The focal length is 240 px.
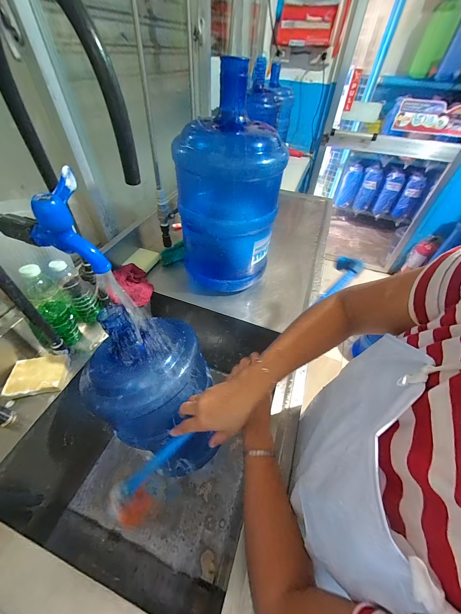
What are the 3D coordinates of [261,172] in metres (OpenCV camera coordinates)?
(0.062, -0.268, 0.472)

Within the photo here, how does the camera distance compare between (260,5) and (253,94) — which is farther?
(260,5)

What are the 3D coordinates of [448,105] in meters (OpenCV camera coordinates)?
(1.390, -1.285, 1.503)

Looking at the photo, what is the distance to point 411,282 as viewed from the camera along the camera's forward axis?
0.956 ft

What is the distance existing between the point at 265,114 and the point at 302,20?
26.14 inches

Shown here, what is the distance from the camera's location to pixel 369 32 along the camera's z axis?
1799 millimetres

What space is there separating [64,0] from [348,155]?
2.666 m

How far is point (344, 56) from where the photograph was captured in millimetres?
1540

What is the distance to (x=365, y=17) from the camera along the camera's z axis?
1.525 m

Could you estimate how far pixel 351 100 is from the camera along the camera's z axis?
1.505 meters

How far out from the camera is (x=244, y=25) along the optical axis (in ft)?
4.303

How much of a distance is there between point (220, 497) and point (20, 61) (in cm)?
111.4

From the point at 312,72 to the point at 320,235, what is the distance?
1315mm

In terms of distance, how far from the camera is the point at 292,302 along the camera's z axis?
712mm

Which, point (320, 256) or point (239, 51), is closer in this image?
point (320, 256)

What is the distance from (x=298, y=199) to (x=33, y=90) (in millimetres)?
999

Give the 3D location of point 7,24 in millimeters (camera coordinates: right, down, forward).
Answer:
(-404, -514, 429)

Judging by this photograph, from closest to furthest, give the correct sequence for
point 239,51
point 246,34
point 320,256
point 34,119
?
point 34,119
point 320,256
point 246,34
point 239,51

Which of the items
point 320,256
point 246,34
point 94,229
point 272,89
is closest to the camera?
point 94,229

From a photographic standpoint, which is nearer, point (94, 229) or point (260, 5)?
point (94, 229)

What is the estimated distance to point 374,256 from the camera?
248.2 centimetres

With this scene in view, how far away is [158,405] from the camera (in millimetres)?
433

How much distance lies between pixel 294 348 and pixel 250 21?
1.814m
